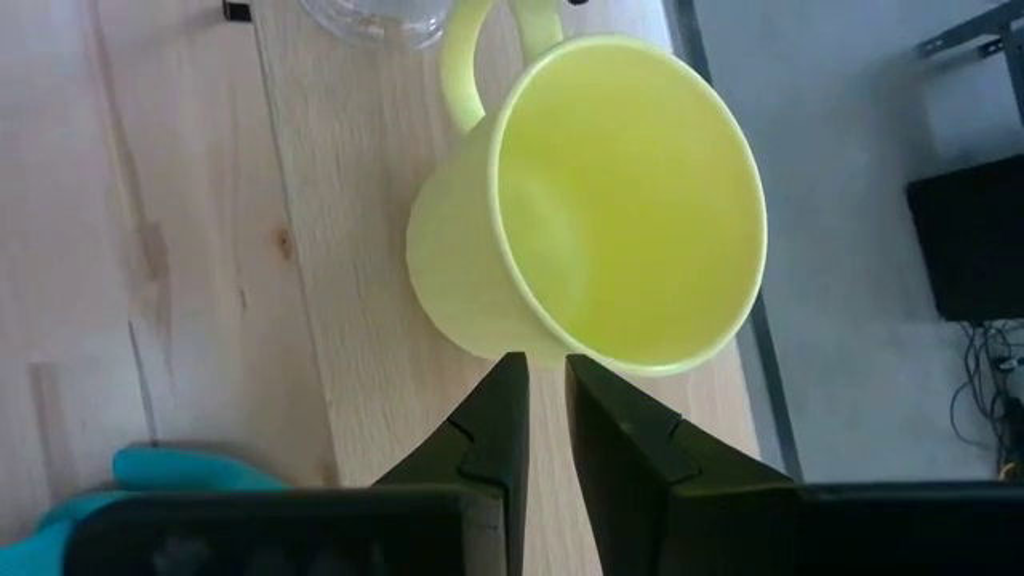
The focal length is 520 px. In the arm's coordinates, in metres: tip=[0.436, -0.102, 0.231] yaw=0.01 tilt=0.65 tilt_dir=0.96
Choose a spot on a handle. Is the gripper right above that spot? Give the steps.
Handle: pixel (538, 23)
Where the gripper would land: (436, 371)
Offset right in the image ~ 0.002 m
Offset up in the image ~ 0.089 m
Image right, in the arm's axes = (cos(yaw), sin(yaw)) = (cos(0.01), sin(0.01)) = (1.000, 0.010)
Image up, in the arm's axes = (-sin(yaw), cos(yaw)) = (-0.010, 1.000)
Move = offset right * image right + offset up * image up = 0.002 * (1.000, 0.010) + 0.089 * (-0.010, 1.000) = (0.001, 0.089) m
Target = tip + move = (0.436, -0.102) + (0.001, 0.089) = (0.437, -0.013) m
Distance to move = sqrt(0.001**2 + 0.089**2) = 0.089 m
Lined up (within 0.02 m)? 0.089 >= 0.02, so no
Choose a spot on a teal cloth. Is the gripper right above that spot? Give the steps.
Teal cloth: pixel (151, 469)
Where the gripper would land: (436, 371)
Offset right in the image ~ -0.108 m
Offset up in the image ~ -0.049 m
Image right, in the arm's axes = (cos(yaw), sin(yaw)) = (cos(0.01), sin(0.01)) = (1.000, 0.010)
Image up, in the arm's axes = (-sin(yaw), cos(yaw)) = (-0.010, 1.000)
Move = offset right * image right + offset up * image up = -0.108 * (1.000, 0.010) + (-0.049) * (-0.010, 1.000) = (-0.108, -0.050) m
Target = tip + move = (0.436, -0.102) + (-0.108, -0.050) = (0.328, -0.152) m
Distance to move = sqrt((-0.108)**2 + (-0.050)**2) = 0.119 m
Lined up (within 0.02 m)? 0.119 >= 0.02, so no
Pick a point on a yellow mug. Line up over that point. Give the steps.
Yellow mug: pixel (588, 237)
Where the gripper would land: (436, 371)
Offset right in the image ~ 0.045 m
Offset up in the image ~ 0.048 m
Image right, in the arm's axes = (cos(yaw), sin(yaw)) = (cos(0.01), sin(0.01)) = (1.000, 0.010)
Image up, in the arm's axes = (-sin(yaw), cos(yaw)) = (-0.010, 1.000)
Move = offset right * image right + offset up * image up = 0.045 * (1.000, 0.010) + 0.048 * (-0.010, 1.000) = (0.045, 0.048) m
Target = tip + move = (0.436, -0.102) + (0.045, 0.048) = (0.481, -0.054) m
Distance to move = sqrt(0.045**2 + 0.048**2) = 0.066 m
Lined up before moving (within 0.02 m)? 0.066 >= 0.02, so no
